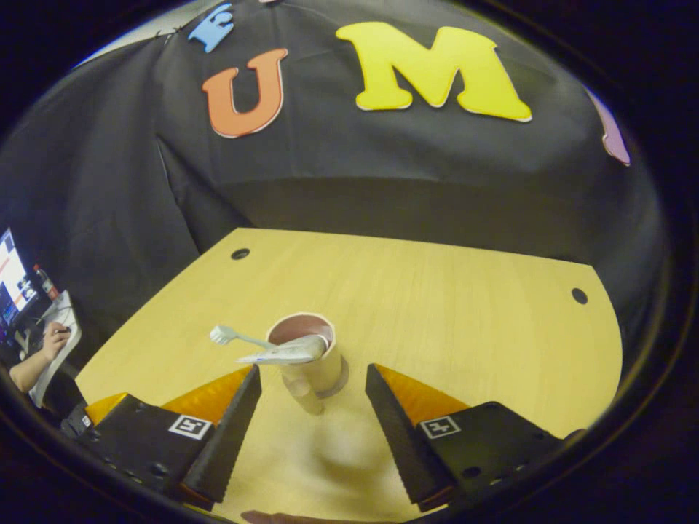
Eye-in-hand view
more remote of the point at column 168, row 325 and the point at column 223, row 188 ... The point at column 223, row 188
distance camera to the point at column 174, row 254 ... 71.1cm
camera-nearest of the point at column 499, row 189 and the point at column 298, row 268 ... The point at column 499, row 189
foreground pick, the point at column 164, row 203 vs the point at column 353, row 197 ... The point at column 353, row 197
